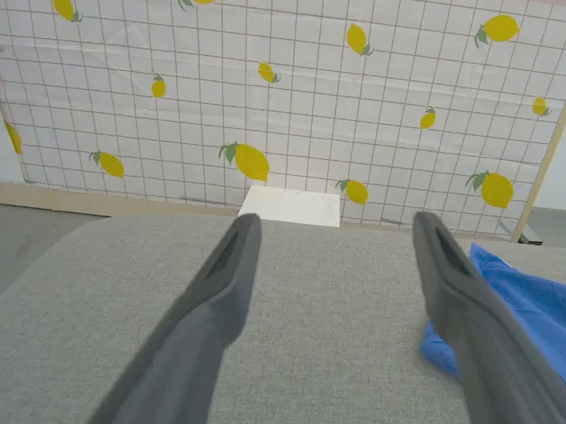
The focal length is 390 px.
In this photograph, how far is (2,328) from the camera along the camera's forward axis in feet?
1.03

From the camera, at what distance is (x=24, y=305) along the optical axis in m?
0.34

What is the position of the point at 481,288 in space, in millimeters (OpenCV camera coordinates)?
(47, 18, 89)

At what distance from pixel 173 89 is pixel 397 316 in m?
0.73

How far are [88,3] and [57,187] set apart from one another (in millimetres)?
469

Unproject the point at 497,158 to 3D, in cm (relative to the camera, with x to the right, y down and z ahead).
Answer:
(49.2, -12.3, 85.0)

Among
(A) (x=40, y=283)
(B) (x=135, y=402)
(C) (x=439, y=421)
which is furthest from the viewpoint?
(A) (x=40, y=283)

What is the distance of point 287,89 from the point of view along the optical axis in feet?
2.73

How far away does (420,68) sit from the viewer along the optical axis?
777mm

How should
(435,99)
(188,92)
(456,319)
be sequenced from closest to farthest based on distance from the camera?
1. (456,319)
2. (435,99)
3. (188,92)

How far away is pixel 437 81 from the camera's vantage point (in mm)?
785

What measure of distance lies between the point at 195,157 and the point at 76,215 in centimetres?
38.7

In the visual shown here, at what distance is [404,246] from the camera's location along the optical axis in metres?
0.41

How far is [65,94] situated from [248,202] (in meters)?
0.47

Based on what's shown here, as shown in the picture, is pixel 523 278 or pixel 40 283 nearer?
pixel 523 278

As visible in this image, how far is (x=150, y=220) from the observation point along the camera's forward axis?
1.497 ft

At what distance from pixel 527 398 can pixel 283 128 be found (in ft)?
2.78

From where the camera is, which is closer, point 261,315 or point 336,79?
point 261,315

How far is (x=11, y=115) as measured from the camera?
37.12 inches

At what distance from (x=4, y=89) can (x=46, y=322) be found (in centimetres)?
82.3

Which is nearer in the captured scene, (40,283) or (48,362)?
(48,362)

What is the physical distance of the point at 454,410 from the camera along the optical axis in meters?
0.24

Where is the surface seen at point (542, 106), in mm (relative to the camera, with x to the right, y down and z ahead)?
(557, -228, 780)
